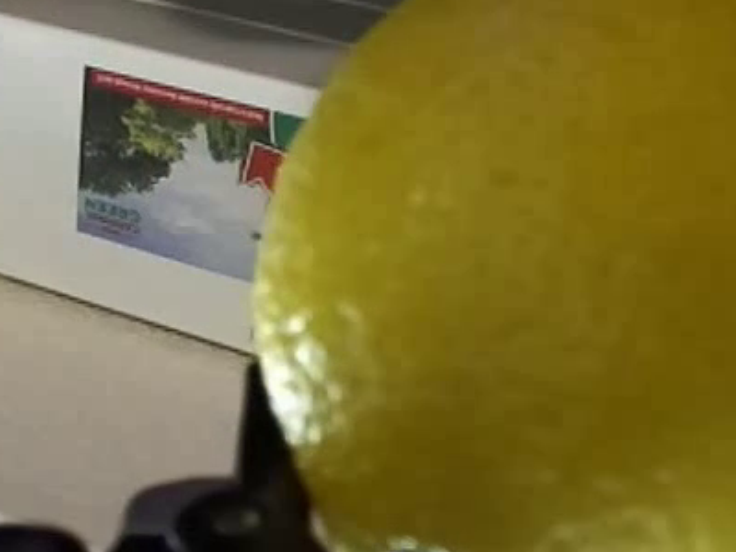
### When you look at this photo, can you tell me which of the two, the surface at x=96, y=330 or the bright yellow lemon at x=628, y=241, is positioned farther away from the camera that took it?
The surface at x=96, y=330 is farther.

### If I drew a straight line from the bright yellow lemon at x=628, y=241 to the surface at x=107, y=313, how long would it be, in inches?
Roughly 19.5 inches in a straight line.

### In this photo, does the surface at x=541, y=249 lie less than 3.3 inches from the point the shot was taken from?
no

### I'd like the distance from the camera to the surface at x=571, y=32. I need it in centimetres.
The camera is 12.5 centimetres from the surface at x=571, y=32.

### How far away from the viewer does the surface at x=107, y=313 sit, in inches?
The depth is 23.3 inches.

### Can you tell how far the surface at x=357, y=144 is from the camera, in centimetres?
About 13.2 centimetres from the camera.

